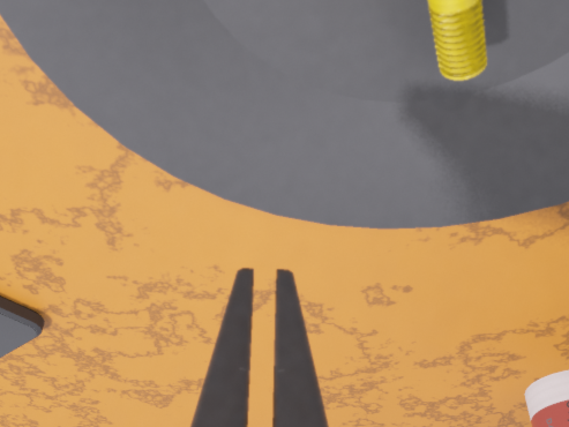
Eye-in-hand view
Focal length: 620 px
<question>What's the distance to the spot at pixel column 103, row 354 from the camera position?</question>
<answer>33.2 centimetres</answer>
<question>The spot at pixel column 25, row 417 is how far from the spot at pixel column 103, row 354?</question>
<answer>11.9 centimetres</answer>
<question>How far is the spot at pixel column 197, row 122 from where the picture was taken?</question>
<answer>18.4 centimetres</answer>
